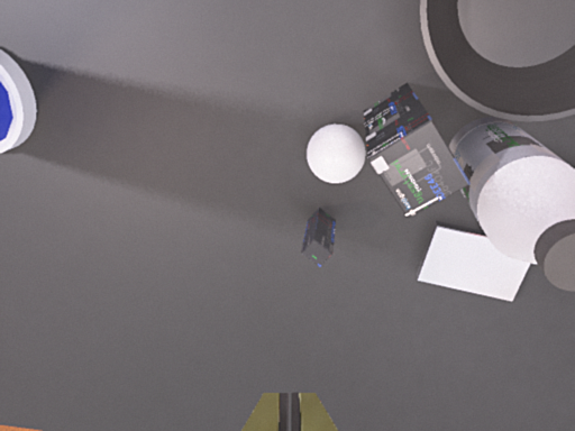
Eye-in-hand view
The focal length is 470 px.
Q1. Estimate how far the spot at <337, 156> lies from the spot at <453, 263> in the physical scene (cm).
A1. About 13.9 cm.

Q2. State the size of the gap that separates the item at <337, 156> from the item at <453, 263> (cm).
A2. About 8.0 cm.

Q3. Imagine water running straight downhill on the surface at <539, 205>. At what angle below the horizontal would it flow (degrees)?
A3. About 65°.

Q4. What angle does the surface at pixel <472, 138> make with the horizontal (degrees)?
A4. About 90°.

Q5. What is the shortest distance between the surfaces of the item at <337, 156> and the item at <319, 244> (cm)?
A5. About 3.3 cm.

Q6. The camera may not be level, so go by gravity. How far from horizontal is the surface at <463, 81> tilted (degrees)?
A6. About 58°.

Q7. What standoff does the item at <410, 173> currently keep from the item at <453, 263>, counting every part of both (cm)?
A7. About 6.7 cm.

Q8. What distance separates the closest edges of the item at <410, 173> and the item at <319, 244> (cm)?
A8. About 7.1 cm.

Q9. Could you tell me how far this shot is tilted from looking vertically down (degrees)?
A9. About 26°.

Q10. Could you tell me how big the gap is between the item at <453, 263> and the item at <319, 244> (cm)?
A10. About 7.8 cm.

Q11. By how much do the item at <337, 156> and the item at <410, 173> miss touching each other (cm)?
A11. About 1.0 cm.

